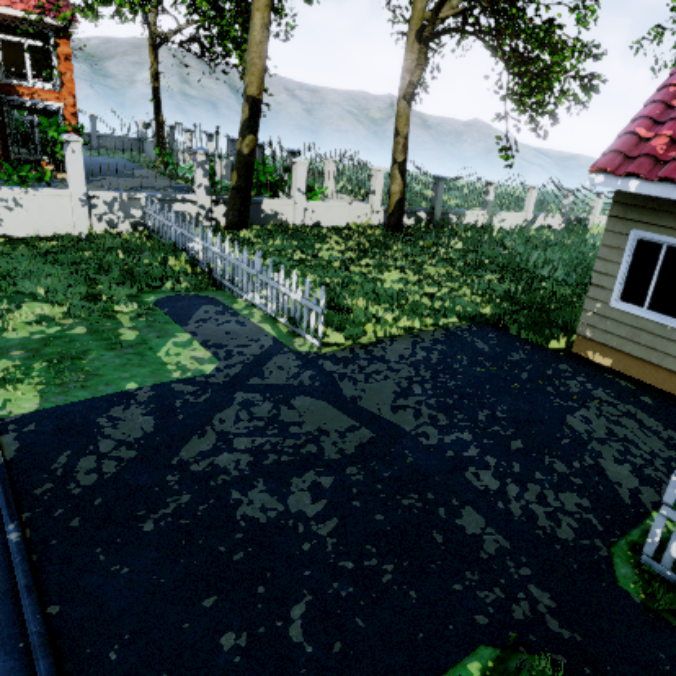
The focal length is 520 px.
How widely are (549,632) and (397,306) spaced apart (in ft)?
25.4

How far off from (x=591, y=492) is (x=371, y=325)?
16.3 ft

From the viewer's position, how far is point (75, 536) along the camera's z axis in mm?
4870

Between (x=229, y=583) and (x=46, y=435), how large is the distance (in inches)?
126

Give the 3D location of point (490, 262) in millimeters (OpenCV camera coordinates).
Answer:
(4901, -2386, 16131)

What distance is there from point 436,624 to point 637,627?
170 centimetres

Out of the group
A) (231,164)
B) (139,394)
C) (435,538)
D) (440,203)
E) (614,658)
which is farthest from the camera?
(231,164)

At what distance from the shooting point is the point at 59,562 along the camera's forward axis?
460cm

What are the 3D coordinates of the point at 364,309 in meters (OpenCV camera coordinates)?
(0.61, -0.56, 10.55)

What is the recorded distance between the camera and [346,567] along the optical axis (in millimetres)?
4483

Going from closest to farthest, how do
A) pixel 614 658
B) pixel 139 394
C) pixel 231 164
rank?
pixel 614 658 < pixel 139 394 < pixel 231 164

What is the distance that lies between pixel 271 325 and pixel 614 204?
654 centimetres

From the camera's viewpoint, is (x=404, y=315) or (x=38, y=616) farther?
(x=404, y=315)

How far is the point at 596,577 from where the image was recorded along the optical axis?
4.41m

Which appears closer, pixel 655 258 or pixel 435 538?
pixel 435 538

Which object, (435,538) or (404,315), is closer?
(435,538)

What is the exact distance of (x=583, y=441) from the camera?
6.50m

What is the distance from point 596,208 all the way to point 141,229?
24.4 m

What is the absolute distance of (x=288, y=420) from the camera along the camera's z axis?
6.75m

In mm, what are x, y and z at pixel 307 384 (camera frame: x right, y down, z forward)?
(-388, 696, 7759)

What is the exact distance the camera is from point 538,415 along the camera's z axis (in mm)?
7111

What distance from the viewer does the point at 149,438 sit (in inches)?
247

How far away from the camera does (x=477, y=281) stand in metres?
13.0
